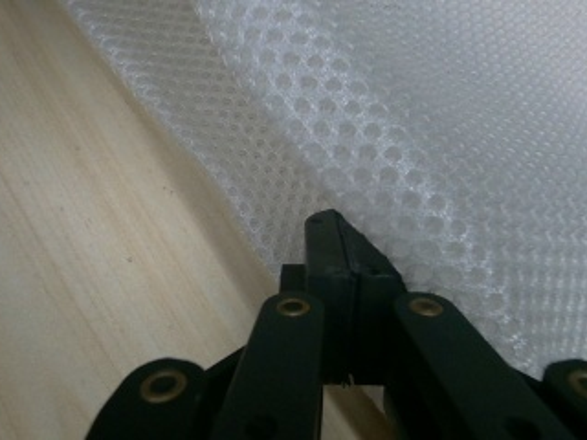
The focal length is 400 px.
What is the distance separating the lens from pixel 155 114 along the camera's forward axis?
12.0cm

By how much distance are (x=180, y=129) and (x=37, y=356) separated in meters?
0.072

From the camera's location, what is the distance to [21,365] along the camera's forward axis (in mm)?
104

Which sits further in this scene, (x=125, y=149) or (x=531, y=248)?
(x=125, y=149)

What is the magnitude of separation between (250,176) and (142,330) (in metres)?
0.051

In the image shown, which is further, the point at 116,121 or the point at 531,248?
the point at 116,121

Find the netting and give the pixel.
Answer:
(465, 138)

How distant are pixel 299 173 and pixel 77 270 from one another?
0.067 meters

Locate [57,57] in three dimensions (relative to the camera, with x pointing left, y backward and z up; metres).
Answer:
(0.071, -0.121, 0.049)

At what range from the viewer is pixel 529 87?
4.90 inches

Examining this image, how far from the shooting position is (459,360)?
0.053 metres

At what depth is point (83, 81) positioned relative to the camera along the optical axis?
0.393 ft

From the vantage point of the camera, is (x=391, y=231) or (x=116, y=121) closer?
(x=391, y=231)

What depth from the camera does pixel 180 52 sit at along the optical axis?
0.106 m

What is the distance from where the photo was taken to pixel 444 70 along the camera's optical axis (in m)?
0.115

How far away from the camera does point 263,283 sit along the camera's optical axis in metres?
0.111

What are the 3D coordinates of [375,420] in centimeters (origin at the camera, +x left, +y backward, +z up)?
(-2.1, -10.3, -5.2)

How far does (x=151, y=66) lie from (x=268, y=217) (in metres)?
0.061
